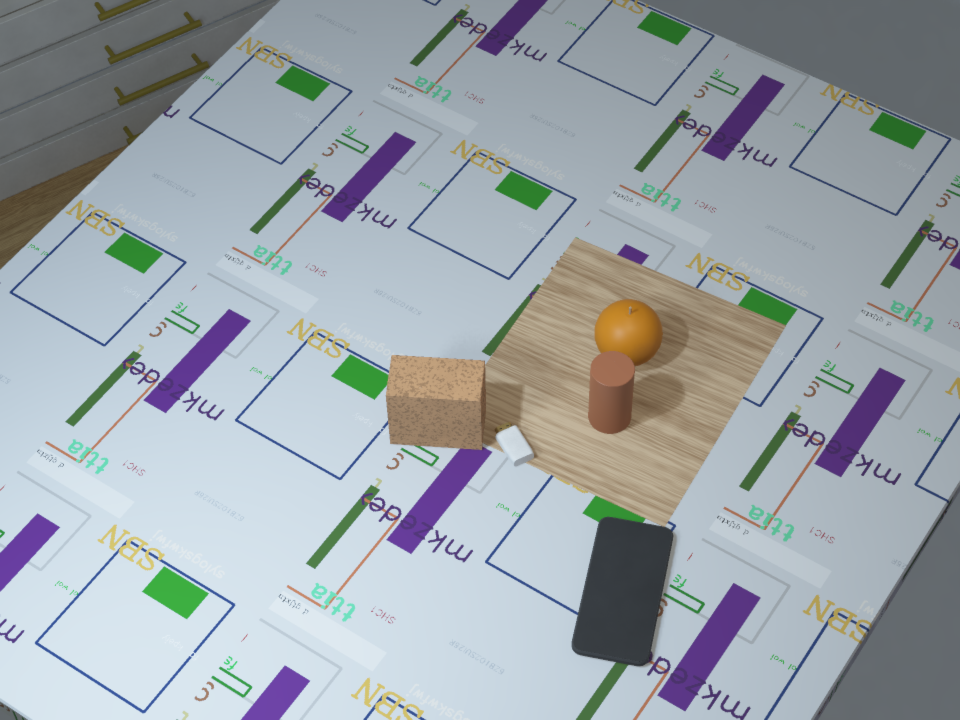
(1) Camera distance of the cylinder at (611, 392)? Round it.
Solution: 199 cm
(2) Is the phone at (622, 591) nearer to the camera than the point at (97, 202), or the other way round?
Solution: The phone at (622, 591)
(3) The plug at (513, 444) and the point at (83, 12): which is further from the camera?
Solution: The point at (83, 12)
